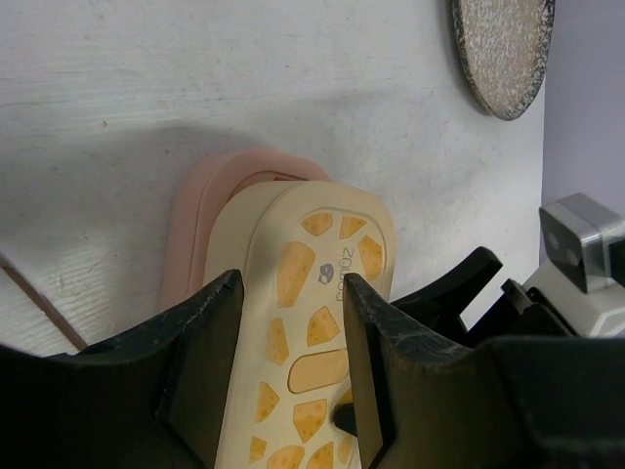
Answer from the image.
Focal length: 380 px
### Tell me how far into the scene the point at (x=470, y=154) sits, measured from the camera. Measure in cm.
47.4

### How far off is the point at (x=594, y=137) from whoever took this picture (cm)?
62.6

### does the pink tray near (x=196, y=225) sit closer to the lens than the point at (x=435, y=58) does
Yes

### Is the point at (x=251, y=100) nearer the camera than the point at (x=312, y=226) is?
No

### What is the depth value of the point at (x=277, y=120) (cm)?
27.7

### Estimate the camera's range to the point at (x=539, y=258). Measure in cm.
69.9

